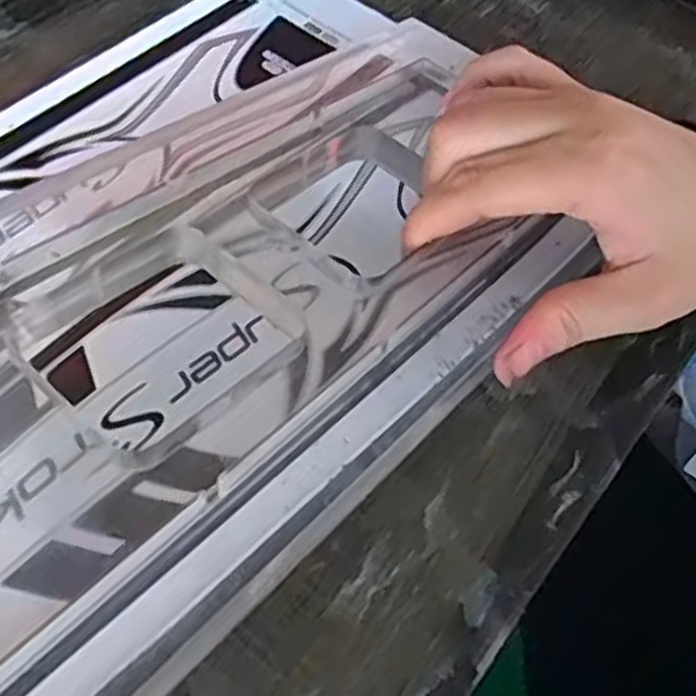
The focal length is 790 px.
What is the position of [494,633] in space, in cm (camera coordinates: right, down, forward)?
(4.5, 8.5, 25.0)

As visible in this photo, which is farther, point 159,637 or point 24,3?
point 24,3

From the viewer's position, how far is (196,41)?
1.268ft

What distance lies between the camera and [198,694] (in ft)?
0.816

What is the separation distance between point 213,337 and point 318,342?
37 mm

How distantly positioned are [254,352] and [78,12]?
0.242 metres

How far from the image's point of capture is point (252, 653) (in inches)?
9.94

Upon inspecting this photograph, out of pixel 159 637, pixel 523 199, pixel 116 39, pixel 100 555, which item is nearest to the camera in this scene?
pixel 159 637

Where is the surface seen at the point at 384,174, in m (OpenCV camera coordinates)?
(0.015, -0.072, 0.322)

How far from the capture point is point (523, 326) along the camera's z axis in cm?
24.8

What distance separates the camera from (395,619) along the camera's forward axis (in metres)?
0.254

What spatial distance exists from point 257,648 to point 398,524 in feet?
0.178

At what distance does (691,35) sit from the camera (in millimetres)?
377

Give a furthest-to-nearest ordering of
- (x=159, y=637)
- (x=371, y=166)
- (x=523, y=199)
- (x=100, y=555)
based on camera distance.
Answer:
1. (x=371, y=166)
2. (x=523, y=199)
3. (x=100, y=555)
4. (x=159, y=637)

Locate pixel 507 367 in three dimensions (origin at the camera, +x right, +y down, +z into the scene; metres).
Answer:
(0.050, 0.006, 0.246)

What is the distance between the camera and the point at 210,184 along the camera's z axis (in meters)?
0.285

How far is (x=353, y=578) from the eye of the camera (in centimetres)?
26.2

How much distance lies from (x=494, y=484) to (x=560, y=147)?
0.115m

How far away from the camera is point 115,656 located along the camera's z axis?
7.86 inches

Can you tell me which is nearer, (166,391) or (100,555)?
(100,555)

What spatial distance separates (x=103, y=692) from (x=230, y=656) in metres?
0.061

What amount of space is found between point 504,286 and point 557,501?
0.243 feet

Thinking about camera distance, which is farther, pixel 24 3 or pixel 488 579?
pixel 24 3
